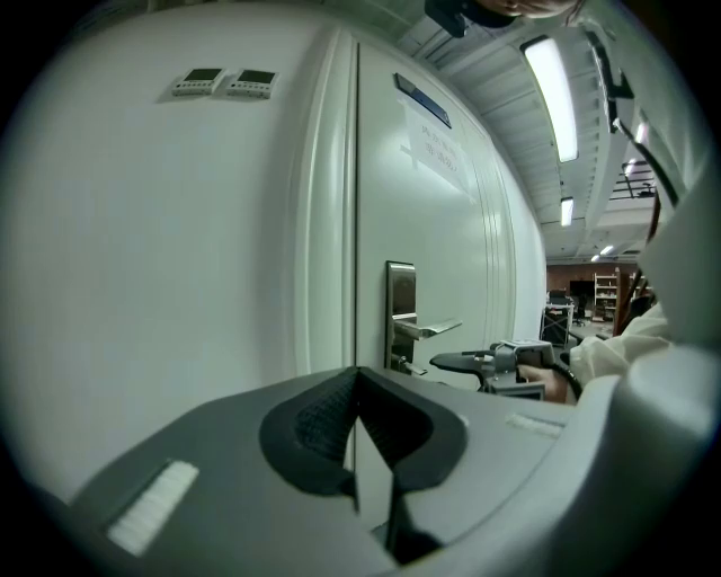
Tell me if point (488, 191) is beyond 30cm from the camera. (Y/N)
Y

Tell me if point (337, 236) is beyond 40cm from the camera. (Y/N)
N

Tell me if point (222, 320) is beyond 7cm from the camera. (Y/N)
Y

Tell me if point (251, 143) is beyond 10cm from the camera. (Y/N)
Y

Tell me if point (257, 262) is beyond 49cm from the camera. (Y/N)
N

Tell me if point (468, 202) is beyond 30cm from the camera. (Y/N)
Y

